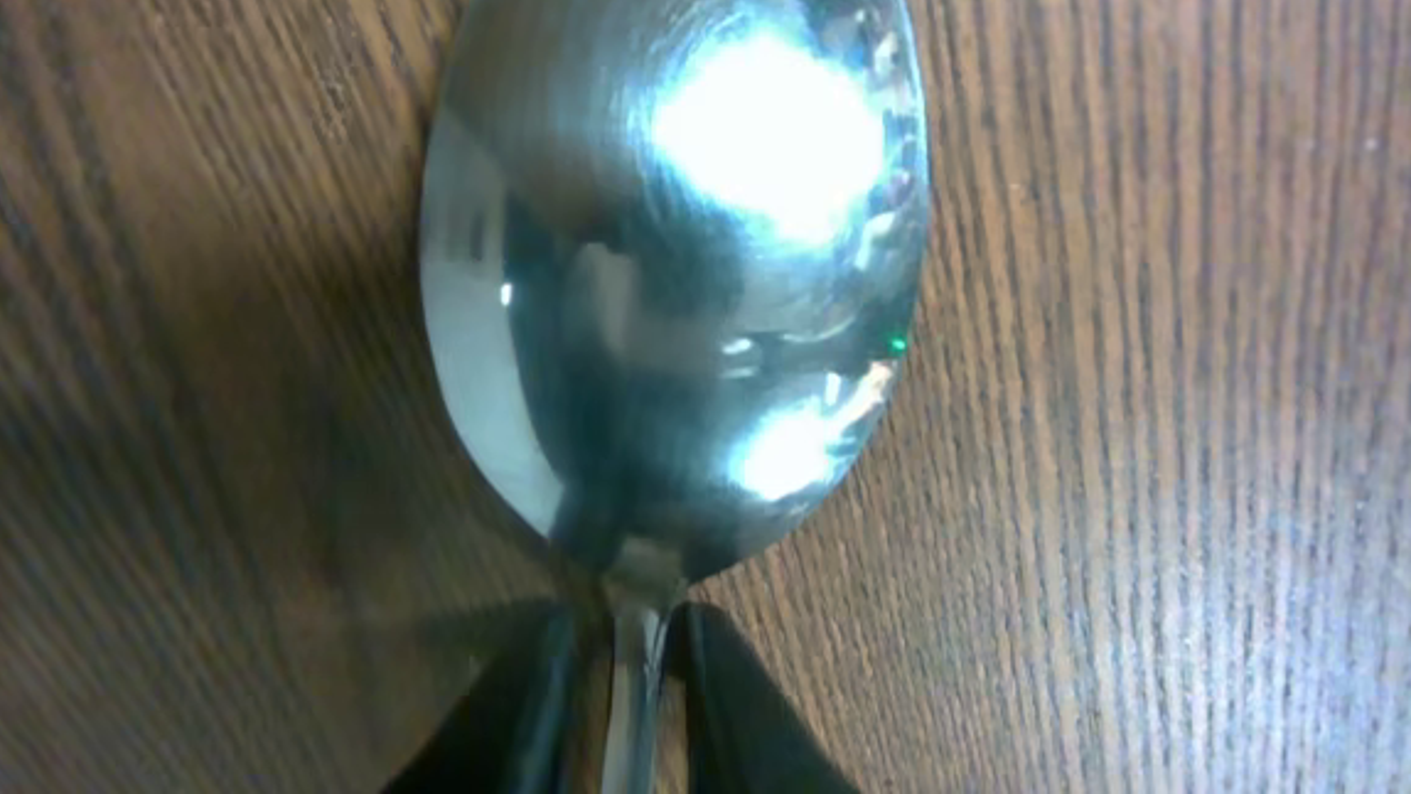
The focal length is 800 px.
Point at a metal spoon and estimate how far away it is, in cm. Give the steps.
Location: (672, 237)
Edge pixels: (433, 351), (903, 351)
Span in pixels = 903 - 433 = 470 px
Real span ≈ 4.5 cm
Distance from the camera = focal length * real span / span in pixels = 800 * 4.5 / 470 = 7.7 cm
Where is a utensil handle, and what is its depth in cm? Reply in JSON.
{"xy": [640, 620], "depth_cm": 9.1}
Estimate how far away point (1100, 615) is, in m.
0.093
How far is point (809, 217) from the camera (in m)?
0.070
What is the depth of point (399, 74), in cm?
7.2
